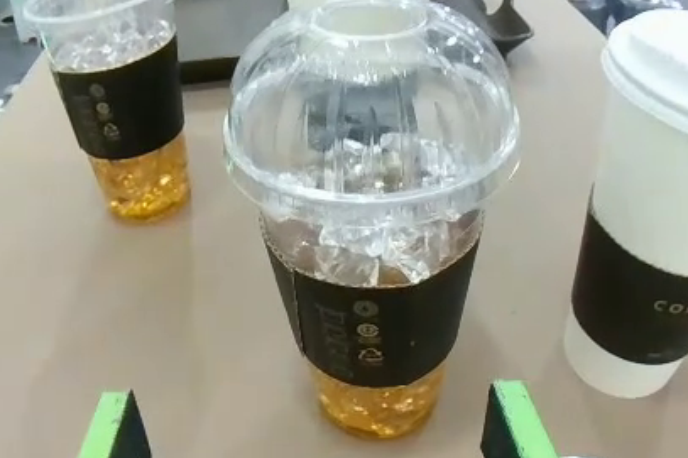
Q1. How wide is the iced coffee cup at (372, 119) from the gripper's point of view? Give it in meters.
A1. Roughly 0.082 meters.

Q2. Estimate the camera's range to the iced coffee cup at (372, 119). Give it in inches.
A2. Roughly 6.1 inches.

